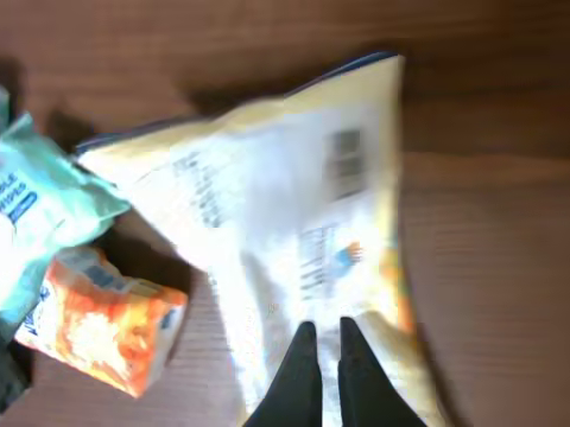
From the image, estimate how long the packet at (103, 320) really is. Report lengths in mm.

Maybe 70 mm.

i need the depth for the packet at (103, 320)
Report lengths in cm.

It's about 18.2 cm away.

